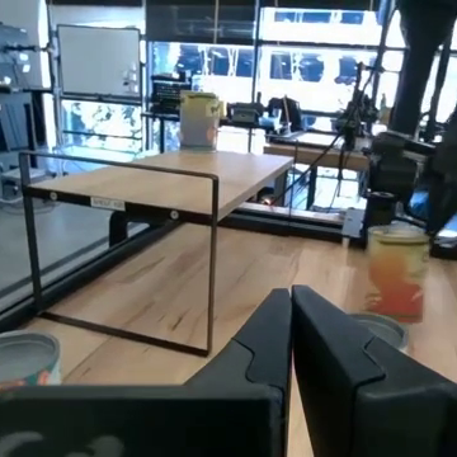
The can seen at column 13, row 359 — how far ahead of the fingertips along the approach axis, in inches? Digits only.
6.4
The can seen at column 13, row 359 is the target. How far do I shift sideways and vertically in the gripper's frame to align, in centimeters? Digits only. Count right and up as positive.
-19.1, -14.2
